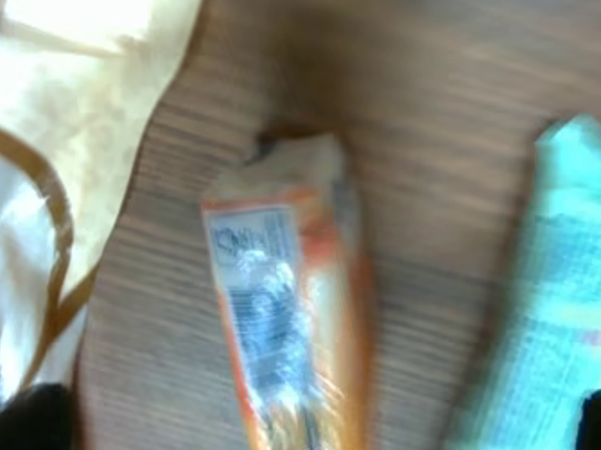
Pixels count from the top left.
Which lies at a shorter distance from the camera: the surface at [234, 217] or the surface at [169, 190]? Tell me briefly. The surface at [234, 217] is closer.
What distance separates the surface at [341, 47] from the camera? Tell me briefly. About 150 mm from the camera.
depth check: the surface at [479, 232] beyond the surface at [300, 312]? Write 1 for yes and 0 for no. 1
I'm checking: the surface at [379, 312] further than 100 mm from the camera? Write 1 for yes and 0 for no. 1
